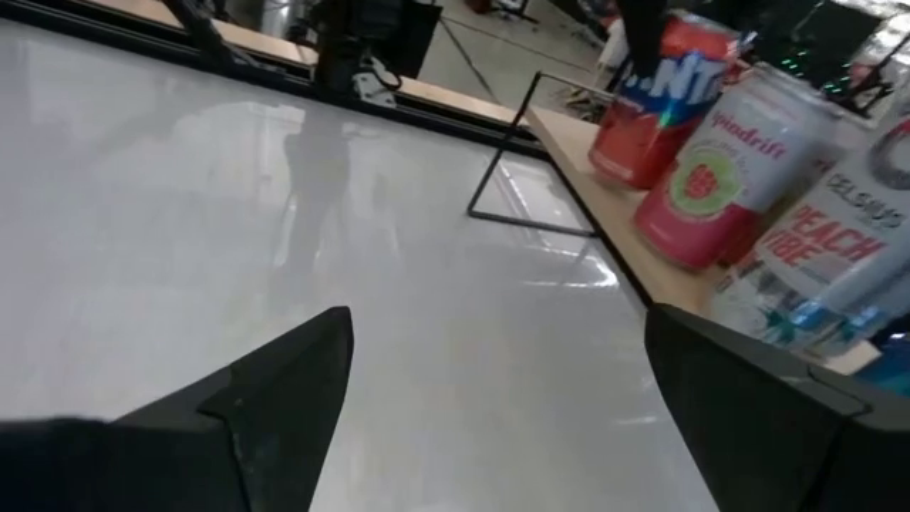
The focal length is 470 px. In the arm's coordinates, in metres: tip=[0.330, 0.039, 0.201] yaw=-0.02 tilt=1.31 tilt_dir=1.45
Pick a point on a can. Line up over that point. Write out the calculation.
Can: pixel (661, 104)
Where the gripper would land: below the picture
Error right in the picture ~ 0.132 m
Error up in the picture ~ 0.249 m
Picture right, in the arm's axes = (cos(yaw), sin(yaw)) = (cos(-0.02), sin(-0.02)) = (1.000, -0.020)
Picture up, in the arm's axes = (-sin(yaw), cos(yaw)) = (0.020, 1.000)
Move = error right * picture right + error up * picture up = 0.132 * (1.000, -0.020) + 0.249 * (0.020, 1.000) = (0.137, 0.246) m
Goal = tip + move = (0.330, 0.039) + (0.137, 0.246) = (0.467, 0.285) m
Length of the move = sqrt(0.137**2 + 0.246**2) = 0.282 m
Lined up before moving (within 0.02 m)? 0.282 >= 0.02, so no
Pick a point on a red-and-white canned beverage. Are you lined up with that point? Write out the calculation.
Red-and-white canned beverage: pixel (750, 151)
Where the gripper would land: below the picture
Error right in the picture ~ 0.158 m
Error up in the picture ~ 0.175 m
Picture right, in the arm's axes = (cos(yaw), sin(yaw)) = (cos(-0.02), sin(-0.02)) = (1.000, -0.020)
Picture up, in the arm's axes = (-sin(yaw), cos(yaw)) = (0.020, 1.000)
Move = error right * picture right + error up * picture up = 0.158 * (1.000, -0.020) + 0.175 * (0.020, 1.000) = (0.162, 0.172) m
Goal = tip + move = (0.330, 0.039) + (0.162, 0.172) = (0.492, 0.211) m
Length of the move = sqrt(0.162**2 + 0.172**2) = 0.236 m
Lined up (within 0.02 m)? 0.236 >= 0.02, so no
